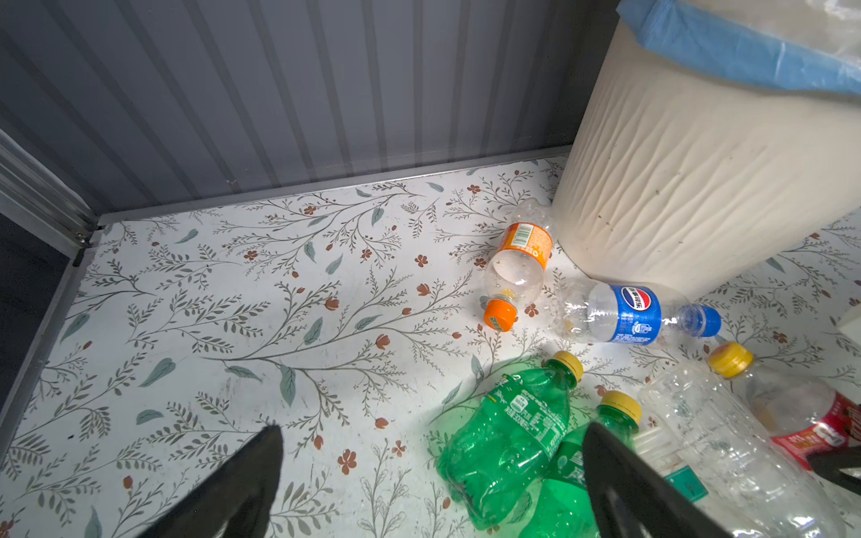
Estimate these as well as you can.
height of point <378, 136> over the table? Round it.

0.04m

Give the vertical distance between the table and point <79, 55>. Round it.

0.16m

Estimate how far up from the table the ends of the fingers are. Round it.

0.20m

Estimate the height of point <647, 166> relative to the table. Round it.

0.15m

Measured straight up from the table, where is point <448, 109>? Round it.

0.07m

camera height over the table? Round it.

0.31m

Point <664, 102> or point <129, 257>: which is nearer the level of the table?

point <129, 257>

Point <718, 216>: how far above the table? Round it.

0.14m

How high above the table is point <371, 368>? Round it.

0.00m

